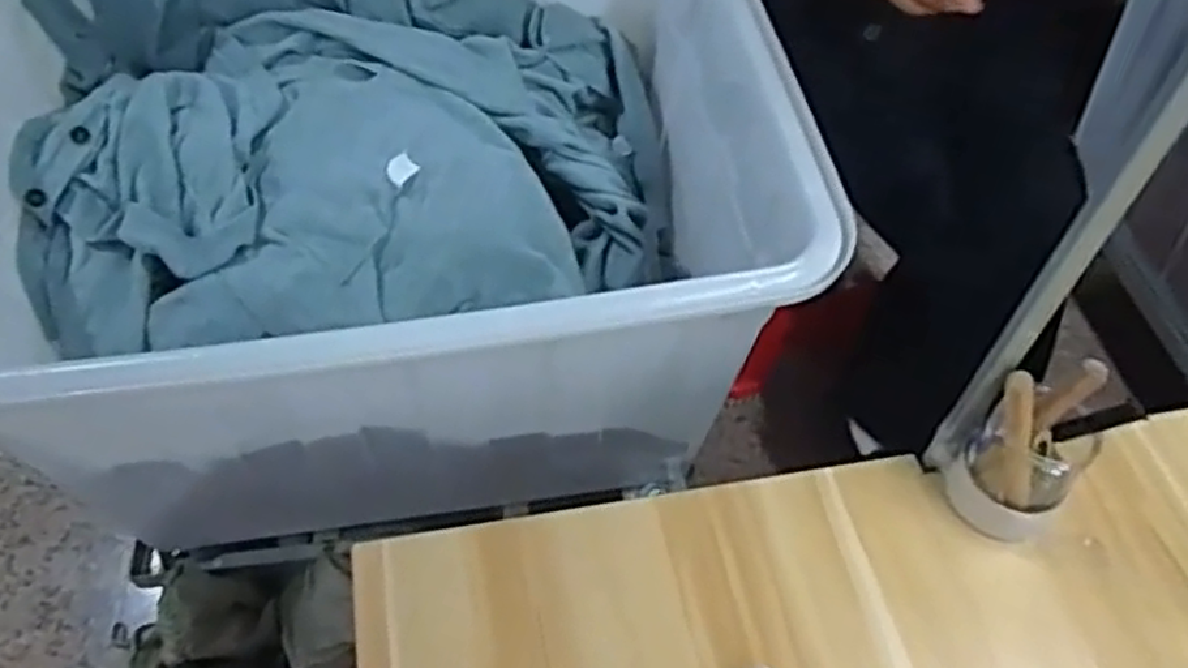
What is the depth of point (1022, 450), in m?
0.685
